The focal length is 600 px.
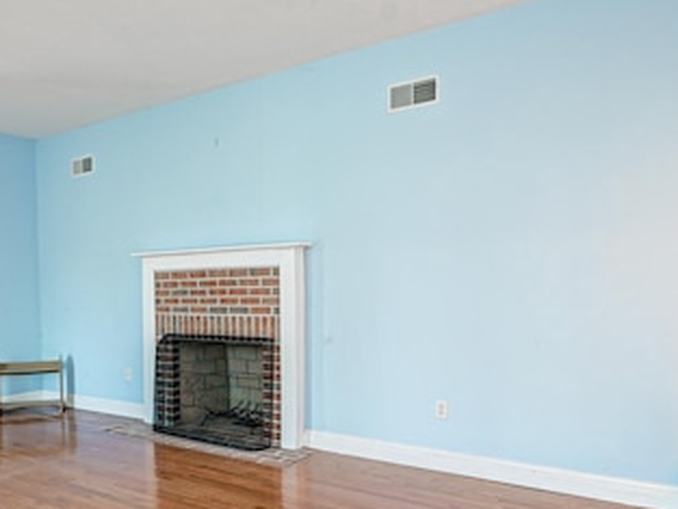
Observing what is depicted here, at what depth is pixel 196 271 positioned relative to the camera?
4666mm

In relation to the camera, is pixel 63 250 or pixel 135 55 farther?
pixel 63 250

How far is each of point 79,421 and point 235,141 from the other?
9.05 feet

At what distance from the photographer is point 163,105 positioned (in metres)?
5.04

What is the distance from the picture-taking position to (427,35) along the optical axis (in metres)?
3.92

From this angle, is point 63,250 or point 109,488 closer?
point 109,488

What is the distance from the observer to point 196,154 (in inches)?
191

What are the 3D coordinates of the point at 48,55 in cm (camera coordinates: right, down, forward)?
(-192, -130, 381)

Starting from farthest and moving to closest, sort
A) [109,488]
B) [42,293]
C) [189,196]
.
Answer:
[42,293] > [189,196] > [109,488]

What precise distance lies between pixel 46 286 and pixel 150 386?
1.79m

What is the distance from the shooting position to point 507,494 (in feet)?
10.9

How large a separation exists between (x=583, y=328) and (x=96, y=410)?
4204 mm

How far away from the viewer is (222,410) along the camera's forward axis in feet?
16.1

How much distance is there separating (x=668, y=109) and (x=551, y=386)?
4.95ft

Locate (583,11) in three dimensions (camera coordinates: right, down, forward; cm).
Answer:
(125, -126, 349)

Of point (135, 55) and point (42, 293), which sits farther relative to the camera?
point (42, 293)

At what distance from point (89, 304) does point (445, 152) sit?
11.8ft

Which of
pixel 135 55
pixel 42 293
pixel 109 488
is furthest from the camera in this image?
pixel 42 293

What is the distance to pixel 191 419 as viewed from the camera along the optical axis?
4727mm

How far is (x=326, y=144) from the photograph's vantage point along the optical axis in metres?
4.24

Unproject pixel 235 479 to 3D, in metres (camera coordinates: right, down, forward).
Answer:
(-0.64, 1.37, 3.47)

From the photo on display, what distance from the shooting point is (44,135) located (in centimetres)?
571

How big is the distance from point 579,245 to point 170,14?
2598mm
